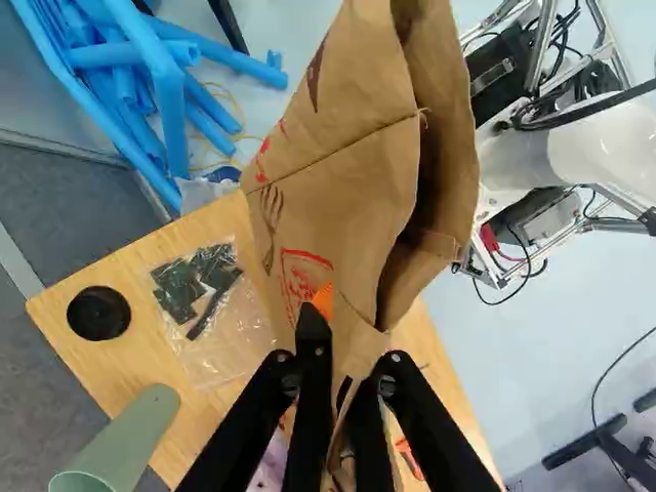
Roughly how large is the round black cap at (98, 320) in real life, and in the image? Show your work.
Actual size ~ 8.7 cm
Edges: (98, 286), (98, 340)
Size in pixels = 340 - 286 = 54 px
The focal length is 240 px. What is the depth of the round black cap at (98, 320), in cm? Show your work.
Distance from the camera = focal length * actual size / size in pixels = 240 * 8.7 / 54 = 38.7 cm
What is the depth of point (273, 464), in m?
0.39
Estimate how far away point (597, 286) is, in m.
1.26
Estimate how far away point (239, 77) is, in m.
0.97
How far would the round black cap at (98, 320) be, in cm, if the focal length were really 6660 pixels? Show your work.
Distance from the camera = focal length * actual size / size in pixels = 6660 * 8.7 / 54 = 1073.0 cm
